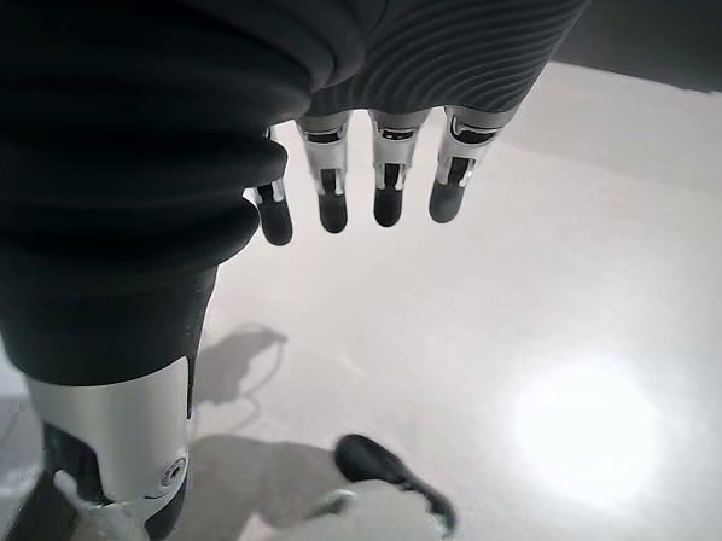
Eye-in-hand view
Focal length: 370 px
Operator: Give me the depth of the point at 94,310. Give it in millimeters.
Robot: 60 mm.
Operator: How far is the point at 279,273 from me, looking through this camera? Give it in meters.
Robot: 0.679 m.
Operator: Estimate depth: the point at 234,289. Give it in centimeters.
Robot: 68.8 cm.
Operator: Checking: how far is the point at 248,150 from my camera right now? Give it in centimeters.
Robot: 6.4 cm.
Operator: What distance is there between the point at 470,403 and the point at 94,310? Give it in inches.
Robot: 22.7 in.
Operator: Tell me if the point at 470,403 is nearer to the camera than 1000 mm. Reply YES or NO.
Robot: YES.
